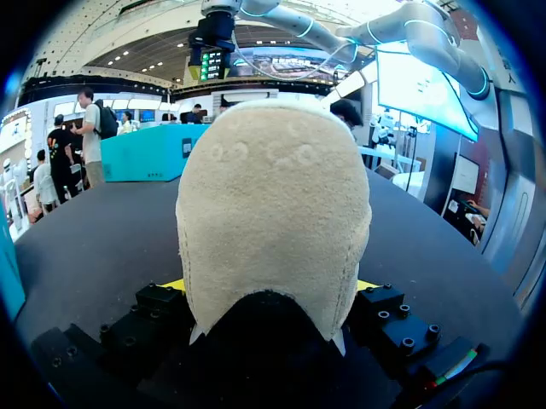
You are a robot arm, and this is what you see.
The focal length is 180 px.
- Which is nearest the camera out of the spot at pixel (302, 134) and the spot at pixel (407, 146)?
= spot at pixel (302, 134)
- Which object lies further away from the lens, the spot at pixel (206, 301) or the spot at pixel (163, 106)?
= spot at pixel (163, 106)
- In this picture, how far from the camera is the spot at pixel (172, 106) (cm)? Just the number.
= 600
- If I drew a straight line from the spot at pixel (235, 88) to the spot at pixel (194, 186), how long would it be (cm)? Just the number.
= 762
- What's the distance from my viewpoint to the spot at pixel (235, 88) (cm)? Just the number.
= 586
